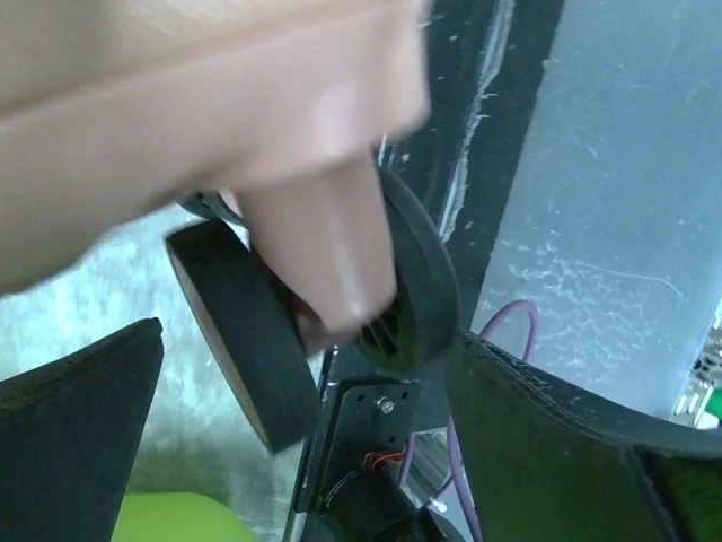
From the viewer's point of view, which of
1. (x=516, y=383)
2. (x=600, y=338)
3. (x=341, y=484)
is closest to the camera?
(x=516, y=383)

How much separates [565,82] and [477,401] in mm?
321

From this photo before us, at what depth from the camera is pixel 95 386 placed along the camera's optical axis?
0.328ft

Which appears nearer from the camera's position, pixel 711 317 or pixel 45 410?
pixel 45 410

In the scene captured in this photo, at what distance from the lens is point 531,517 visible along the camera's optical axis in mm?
89

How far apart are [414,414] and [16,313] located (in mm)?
293

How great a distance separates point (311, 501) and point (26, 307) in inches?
9.96

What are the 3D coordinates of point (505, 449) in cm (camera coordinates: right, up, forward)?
(2.9, -3.6, 10.1)

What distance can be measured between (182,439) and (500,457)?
26.1cm

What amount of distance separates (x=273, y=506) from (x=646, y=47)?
456 millimetres

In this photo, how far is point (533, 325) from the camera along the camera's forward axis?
0.43 metres

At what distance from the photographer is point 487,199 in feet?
1.19

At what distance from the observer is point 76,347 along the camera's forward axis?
25.5cm

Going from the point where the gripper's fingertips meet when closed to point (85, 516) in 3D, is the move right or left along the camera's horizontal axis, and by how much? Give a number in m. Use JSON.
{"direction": "left", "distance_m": 0.039}

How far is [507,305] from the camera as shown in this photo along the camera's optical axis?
407 mm

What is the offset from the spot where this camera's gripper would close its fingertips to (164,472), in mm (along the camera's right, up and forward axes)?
(-111, -115, 161)

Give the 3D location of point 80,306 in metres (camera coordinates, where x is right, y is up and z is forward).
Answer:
(-0.152, -0.019, 0.250)

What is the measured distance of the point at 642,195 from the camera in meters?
0.45

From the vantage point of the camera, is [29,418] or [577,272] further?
[577,272]

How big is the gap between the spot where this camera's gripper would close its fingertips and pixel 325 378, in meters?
0.21

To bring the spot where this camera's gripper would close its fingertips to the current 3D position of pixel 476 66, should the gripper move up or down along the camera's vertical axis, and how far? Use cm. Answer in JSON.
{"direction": "up", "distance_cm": 15.1}

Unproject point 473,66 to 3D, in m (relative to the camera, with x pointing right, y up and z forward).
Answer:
(0.072, 0.132, 0.322)

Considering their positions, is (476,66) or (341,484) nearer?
(476,66)

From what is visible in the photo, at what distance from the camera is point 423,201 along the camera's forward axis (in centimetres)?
33.9

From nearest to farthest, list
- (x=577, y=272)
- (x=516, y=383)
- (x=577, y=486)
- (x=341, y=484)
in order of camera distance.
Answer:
1. (x=577, y=486)
2. (x=516, y=383)
3. (x=341, y=484)
4. (x=577, y=272)

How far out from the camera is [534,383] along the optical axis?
3.87 inches

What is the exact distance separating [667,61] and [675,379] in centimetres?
37.4
